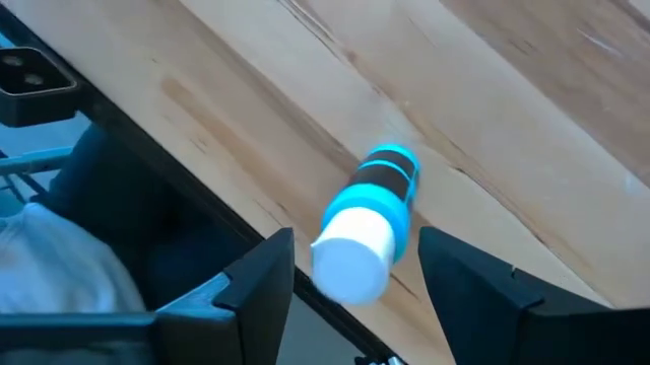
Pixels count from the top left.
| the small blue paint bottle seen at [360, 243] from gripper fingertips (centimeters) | 0.8 |
